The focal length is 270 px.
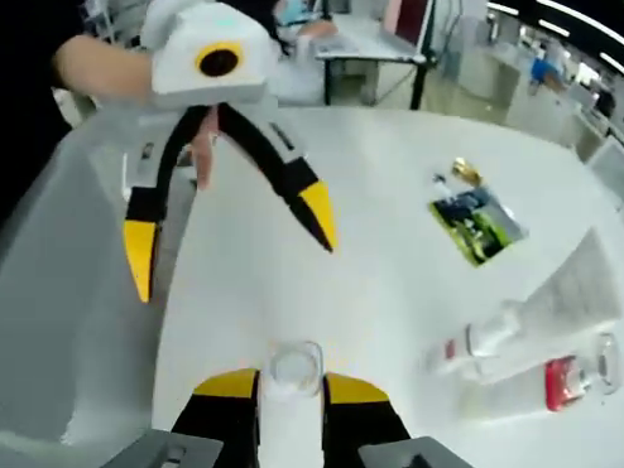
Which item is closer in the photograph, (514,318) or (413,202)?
(514,318)

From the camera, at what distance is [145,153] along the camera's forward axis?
14.2 centimetres

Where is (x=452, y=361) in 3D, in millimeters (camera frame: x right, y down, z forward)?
(117, 101, 179)

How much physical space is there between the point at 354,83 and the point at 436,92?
1.167 m

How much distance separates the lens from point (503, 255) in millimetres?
307

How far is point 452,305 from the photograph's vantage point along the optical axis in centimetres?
26.4

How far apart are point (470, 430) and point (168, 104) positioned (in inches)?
14.76

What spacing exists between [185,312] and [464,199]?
41.7 centimetres

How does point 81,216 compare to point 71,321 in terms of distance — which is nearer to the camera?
point 71,321

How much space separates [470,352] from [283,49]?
80.3 cm

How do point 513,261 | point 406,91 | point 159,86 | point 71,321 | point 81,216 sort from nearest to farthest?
point 159,86 < point 71,321 < point 81,216 < point 513,261 < point 406,91

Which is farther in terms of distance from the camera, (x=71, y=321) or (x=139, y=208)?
(x=71, y=321)

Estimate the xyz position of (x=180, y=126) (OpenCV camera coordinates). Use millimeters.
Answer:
(-88, -74, 155)

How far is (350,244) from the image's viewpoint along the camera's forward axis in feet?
1.037

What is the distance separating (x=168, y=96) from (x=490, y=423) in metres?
0.394

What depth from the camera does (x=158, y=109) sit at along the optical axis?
0.476 ft

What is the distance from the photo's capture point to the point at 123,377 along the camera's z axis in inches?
8.28

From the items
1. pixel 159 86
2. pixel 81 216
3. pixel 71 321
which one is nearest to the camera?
pixel 159 86

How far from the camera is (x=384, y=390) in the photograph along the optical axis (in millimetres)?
210

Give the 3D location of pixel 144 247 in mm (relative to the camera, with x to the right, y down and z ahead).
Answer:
(-95, 7, 132)

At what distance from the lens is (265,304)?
0.265m

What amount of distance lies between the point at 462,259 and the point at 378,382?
7.51 inches

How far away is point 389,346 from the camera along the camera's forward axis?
0.238 m
